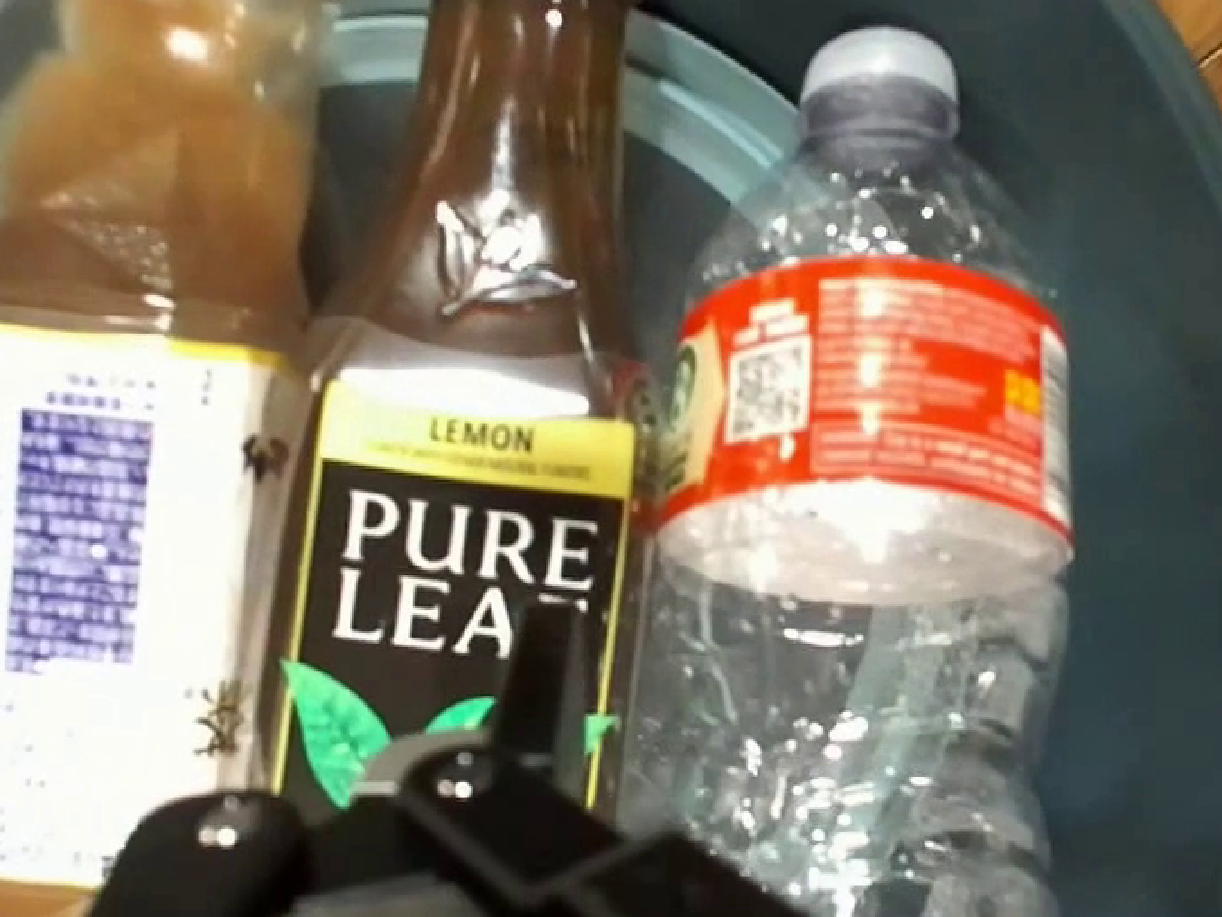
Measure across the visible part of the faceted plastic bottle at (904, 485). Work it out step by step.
Actual size: about 6.4 cm
Opposite edges: (656, 476), (1068, 492)
Apparent size = sqrt((1068 - 656)^2 + (492 - 476)^2) = 412 px
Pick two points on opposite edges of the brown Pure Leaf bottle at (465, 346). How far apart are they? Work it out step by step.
Actual size: about 5.2 cm
Opposite edges: (314, 336), (631, 357)
Apparent size = sqrt((631 - 314)^2 + (357 - 336)^2) = 318 px
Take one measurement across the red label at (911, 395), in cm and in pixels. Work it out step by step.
Actual size: about 6.2 cm
Opposite edges: (674, 386), (1065, 401)
Apparent size = sqrt((1065 - 674)^2 + (401 - 386)^2) = 391 px
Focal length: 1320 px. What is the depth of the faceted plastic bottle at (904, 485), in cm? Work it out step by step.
Depth = focal length * actual size / apparent size = 1320 * 6.4 / 412 = 20.5 cm
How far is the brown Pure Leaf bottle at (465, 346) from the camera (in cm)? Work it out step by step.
Depth = focal length * actual size / apparent size = 1320 * 5.2 / 318 = 21.6 cm
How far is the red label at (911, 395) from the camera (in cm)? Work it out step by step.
Depth = focal length * actual size / apparent size = 1320 * 6.2 / 391 = 20.9 cm
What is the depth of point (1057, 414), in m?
0.207
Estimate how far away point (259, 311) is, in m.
0.212
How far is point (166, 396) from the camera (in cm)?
19.9
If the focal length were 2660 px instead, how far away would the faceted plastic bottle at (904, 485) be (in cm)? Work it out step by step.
Depth = focal length * actual size / apparent size = 2660 * 6.4 / 412 = 41.3 cm
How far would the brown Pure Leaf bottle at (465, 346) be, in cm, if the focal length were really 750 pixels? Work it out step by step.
Depth = focal length * actual size / apparent size = 750 * 5.2 / 318 = 12.3 cm
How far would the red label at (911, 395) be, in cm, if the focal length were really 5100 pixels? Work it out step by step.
Depth = focal length * actual size / apparent size = 5100 * 6.2 / 391 = 80.9 cm
